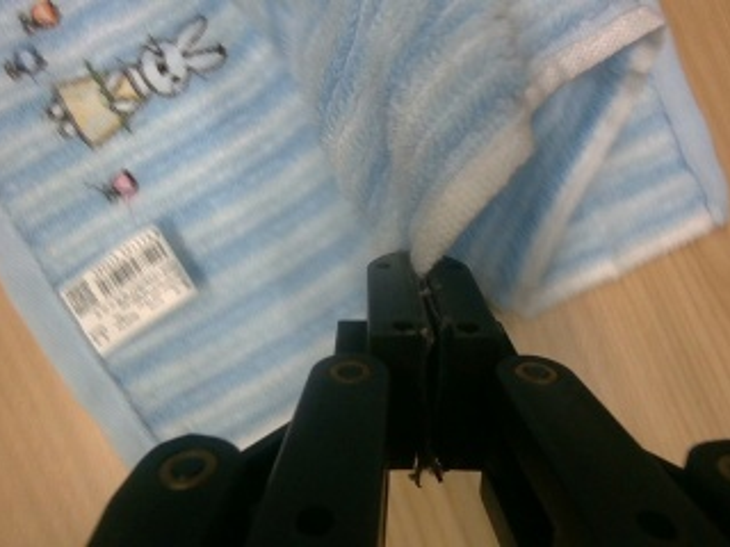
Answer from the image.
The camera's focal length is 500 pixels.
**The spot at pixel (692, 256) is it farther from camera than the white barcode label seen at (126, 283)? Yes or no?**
Yes.

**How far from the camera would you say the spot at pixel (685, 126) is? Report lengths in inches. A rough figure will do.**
Roughly 7in.

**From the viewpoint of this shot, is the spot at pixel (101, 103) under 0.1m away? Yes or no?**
No.

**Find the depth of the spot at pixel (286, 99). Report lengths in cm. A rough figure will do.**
About 17cm from the camera.

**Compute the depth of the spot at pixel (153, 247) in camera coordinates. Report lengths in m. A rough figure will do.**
Its depth is about 0.16m.

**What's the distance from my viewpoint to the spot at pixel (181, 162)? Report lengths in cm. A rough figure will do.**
Around 16cm.

